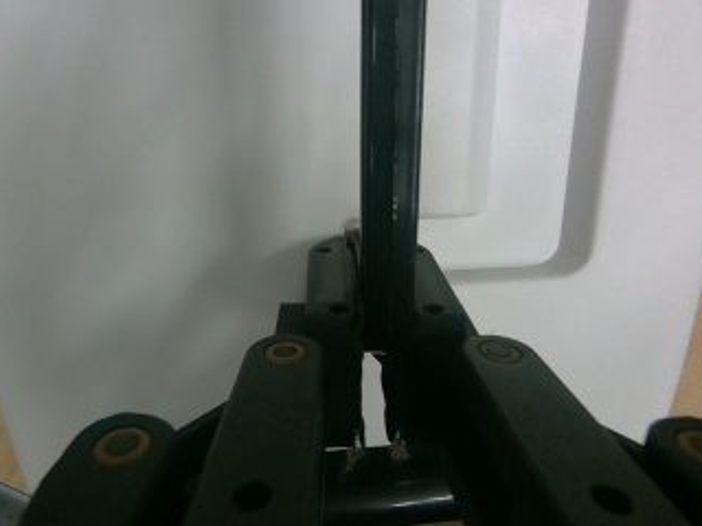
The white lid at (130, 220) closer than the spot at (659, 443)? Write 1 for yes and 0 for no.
0
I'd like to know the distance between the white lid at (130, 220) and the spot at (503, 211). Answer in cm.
9.8 centimeters
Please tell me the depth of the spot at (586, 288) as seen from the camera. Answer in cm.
13.9 centimeters
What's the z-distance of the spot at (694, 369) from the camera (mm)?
167 millimeters
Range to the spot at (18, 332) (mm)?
122 millimeters
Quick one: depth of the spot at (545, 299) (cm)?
13.8 centimeters
